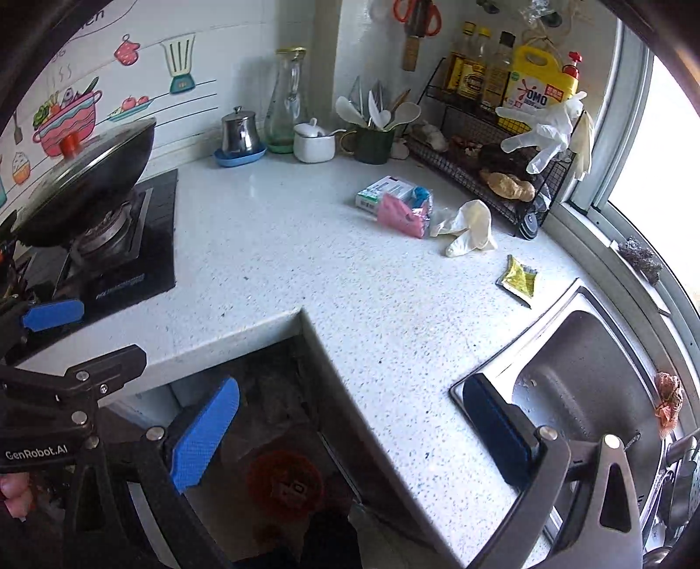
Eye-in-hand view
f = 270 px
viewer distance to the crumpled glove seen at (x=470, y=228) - 37 cm
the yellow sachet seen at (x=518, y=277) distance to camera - 35 cm
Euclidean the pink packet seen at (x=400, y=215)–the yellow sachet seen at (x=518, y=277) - 20 cm
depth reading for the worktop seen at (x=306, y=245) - 35 cm
